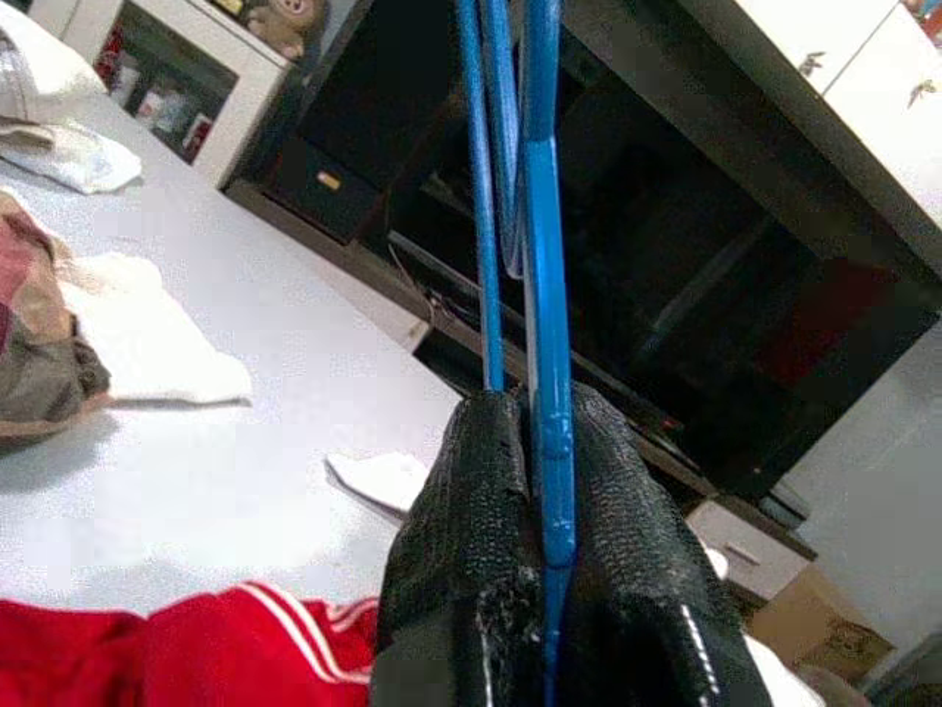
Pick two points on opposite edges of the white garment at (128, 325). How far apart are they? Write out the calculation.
Actual size ≈ 12.5 cm
Edges: (70, 259), (197, 403)
Size in pixels = √((197 − 70)² + (403 − 259)²) = 192 px
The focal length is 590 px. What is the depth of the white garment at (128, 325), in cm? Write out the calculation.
Depth = focal length × actual size / size in pixels = 590 × 12.5 / 192 = 38.4 cm
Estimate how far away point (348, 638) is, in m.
0.202
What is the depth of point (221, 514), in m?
0.305
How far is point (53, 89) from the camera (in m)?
0.457
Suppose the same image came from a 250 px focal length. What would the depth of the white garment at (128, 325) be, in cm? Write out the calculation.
Depth = focal length × actual size / size in pixels = 250 × 12.5 / 192 = 16.3 cm
